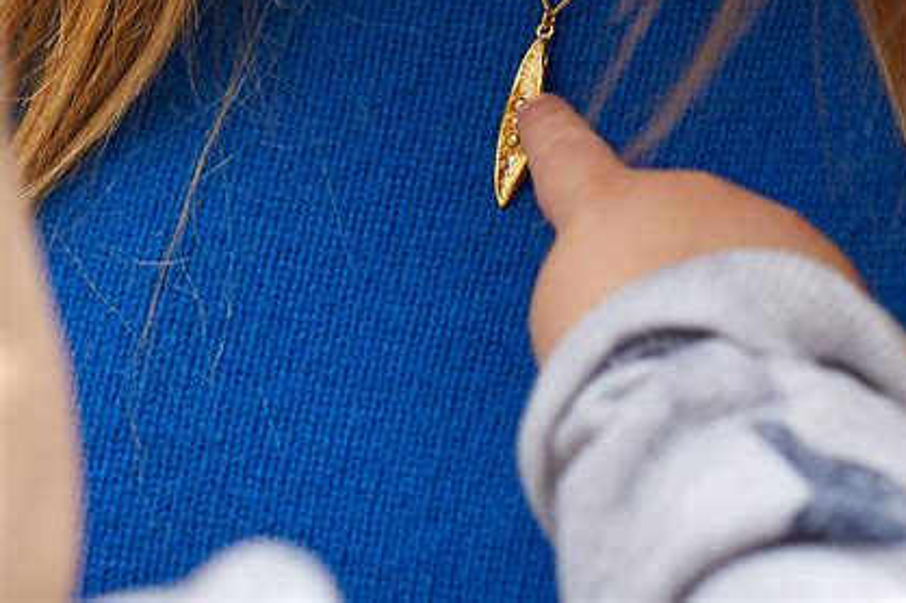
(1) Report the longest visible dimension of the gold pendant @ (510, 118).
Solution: 0.040 meters.
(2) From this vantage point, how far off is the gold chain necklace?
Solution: 0.648 meters.
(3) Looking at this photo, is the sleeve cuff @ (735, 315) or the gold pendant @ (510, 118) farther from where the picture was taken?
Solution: The gold pendant.
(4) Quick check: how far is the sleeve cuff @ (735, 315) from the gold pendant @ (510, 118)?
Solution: 0.129 meters.
